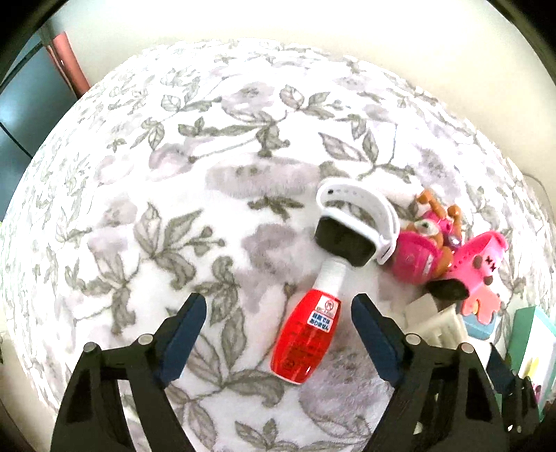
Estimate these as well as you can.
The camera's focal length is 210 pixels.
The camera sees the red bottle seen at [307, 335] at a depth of 0.102 m.
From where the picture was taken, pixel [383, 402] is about 0.100 m away.
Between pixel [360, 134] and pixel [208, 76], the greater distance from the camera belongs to pixel [208, 76].
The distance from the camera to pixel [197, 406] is 0.102 m.
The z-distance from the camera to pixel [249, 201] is 0.147 m.
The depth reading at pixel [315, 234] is 0.133 m.
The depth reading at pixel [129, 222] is 0.145 m.
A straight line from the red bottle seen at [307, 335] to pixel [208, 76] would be 0.312 m long.
